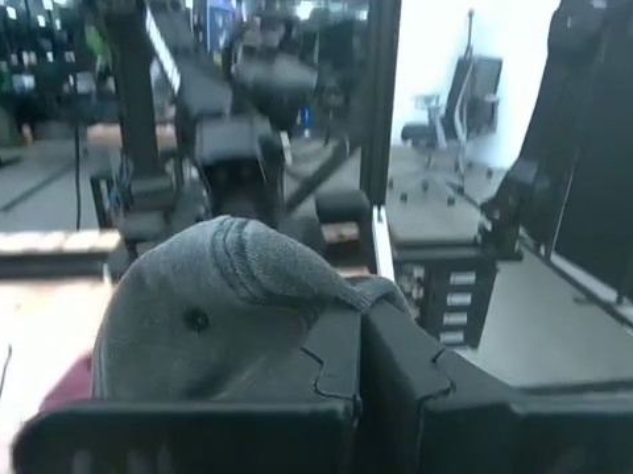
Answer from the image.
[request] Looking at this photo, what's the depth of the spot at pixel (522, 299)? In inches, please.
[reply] I'd say 89.5 in.
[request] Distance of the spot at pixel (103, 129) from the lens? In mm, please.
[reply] Its depth is about 1842 mm.
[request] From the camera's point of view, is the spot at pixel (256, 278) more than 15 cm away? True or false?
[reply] false
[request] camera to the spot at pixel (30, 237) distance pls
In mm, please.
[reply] I'd estimate 801 mm.
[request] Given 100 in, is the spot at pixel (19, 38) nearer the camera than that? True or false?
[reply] false
